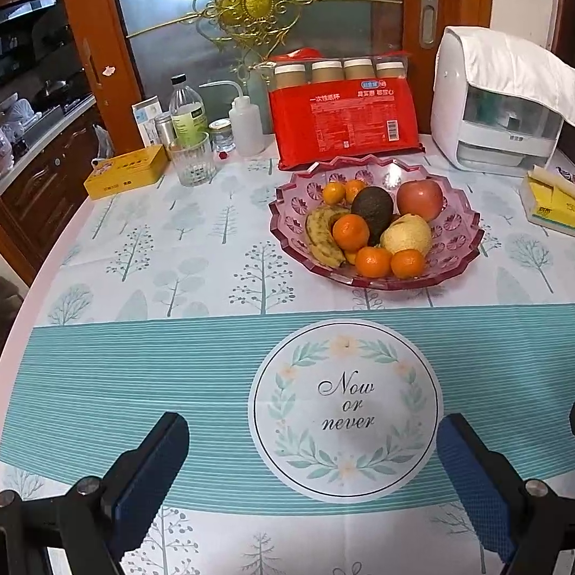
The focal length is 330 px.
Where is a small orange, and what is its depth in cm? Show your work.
Position in the image: (351, 234)
Edge pixels: (341, 217), (361, 248)
Size in the image = √((361 - 341)² + (248 - 217)²) = 37 px
Real size ≈ 4.3 cm
Depth = focal length · real size / size in the image = 330 · 4.3 / 37 = 38.4 cm
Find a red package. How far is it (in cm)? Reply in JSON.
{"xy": [354, 116], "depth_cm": 51.5}
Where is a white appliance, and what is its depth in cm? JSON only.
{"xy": [505, 97], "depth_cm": 42.0}
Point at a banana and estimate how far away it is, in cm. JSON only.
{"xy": [321, 219], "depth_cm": 41.1}
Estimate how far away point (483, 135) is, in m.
0.477
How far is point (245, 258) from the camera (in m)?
0.460
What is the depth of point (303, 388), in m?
0.352
